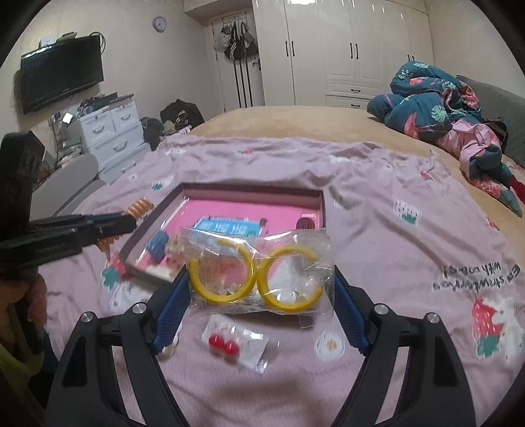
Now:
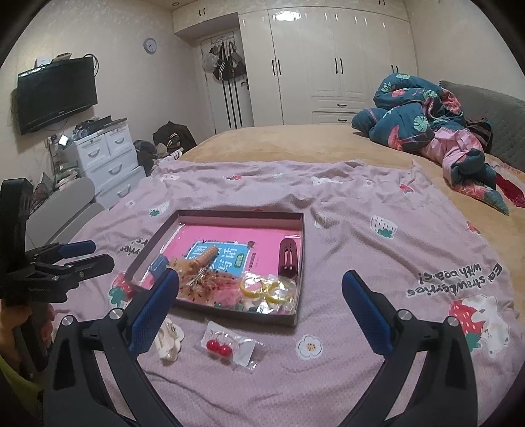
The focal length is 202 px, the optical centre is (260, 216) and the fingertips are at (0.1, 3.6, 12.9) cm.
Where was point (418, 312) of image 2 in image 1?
[442, 308]
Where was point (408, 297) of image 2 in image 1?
[433, 291]
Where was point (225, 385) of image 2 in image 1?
[229, 388]
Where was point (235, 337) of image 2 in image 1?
[244, 332]
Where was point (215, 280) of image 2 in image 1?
[221, 261]
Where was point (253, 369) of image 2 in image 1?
[263, 370]
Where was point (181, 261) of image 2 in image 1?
[183, 239]
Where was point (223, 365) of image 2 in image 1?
[227, 364]
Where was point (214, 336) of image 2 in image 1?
[218, 329]
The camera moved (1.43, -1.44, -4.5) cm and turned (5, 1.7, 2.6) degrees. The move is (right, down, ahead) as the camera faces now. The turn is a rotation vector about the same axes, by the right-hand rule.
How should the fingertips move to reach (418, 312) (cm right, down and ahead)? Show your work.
Same point in image 1: (442, 308)
Lens distortion: too large to triangulate
Depth ≈ 20.1 cm
Right of the camera ≈ 23.1 cm
Down from the camera ≈ 14.1 cm
Offset = (right, down, depth) - fingertips = (23.1, 14.1, 20.1) - (0.1, 3.6, 12.9) = (23.0, 10.5, 7.2) cm
Between the fingers? no
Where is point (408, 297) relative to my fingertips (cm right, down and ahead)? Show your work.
Same point in image 1: (433, 291)
Lens distortion: too large to triangulate
Depth ≈ 23.1 cm
Right of the camera ≈ 22.9 cm
Down from the camera ≈ 12.6 cm
Offset = (right, down, depth) - fingertips = (22.9, 12.6, 23.1) - (0.1, 3.6, 12.9) = (22.8, 9.0, 10.2) cm
Between the fingers? no
